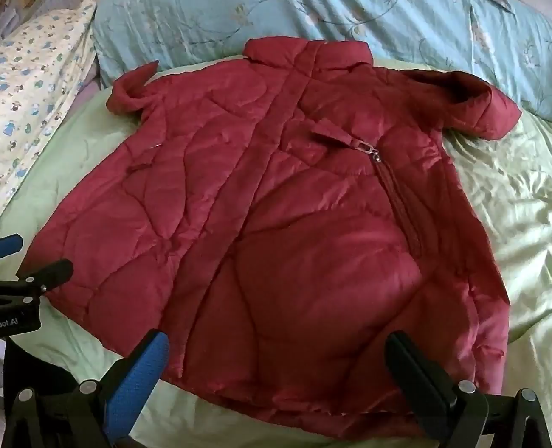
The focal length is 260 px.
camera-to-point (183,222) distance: 9 inches
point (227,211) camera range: 9 inches
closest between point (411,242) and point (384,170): Point (411,242)
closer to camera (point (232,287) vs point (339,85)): Point (232,287)
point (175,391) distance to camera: 6 inches
